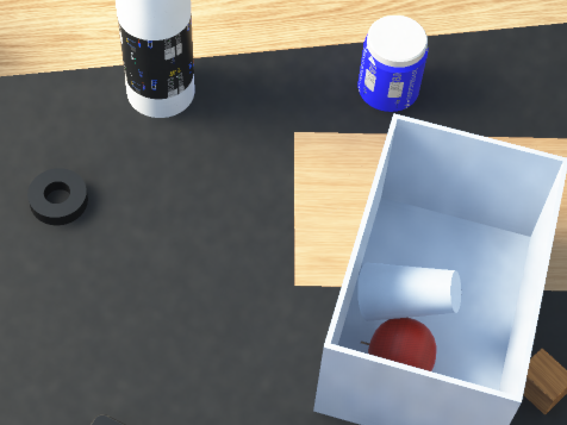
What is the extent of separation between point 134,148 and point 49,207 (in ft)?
0.457

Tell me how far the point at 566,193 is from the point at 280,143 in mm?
366

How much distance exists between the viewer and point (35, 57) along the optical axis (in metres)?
2.317

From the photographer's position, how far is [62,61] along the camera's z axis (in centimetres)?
231.5

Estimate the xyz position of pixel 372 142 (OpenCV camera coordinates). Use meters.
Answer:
(0.114, -0.090, 1.507)

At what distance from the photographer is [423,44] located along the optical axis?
145.6 centimetres

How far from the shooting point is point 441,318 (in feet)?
4.517

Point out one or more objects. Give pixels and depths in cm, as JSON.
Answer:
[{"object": "cup", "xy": [406, 292], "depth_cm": 127.0}, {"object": "bottle", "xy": [154, 19], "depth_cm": 135.1}]

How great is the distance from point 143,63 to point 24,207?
0.228 m

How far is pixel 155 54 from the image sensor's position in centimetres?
140.4

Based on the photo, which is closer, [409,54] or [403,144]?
[403,144]

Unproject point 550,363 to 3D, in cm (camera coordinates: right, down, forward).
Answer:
(29.8, 16.8, 130.9)

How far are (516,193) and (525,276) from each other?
0.098 metres

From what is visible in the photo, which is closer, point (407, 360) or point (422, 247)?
point (407, 360)

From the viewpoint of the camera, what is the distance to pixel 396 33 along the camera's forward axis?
1464mm

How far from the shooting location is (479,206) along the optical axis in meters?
1.416

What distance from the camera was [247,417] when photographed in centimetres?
130.9
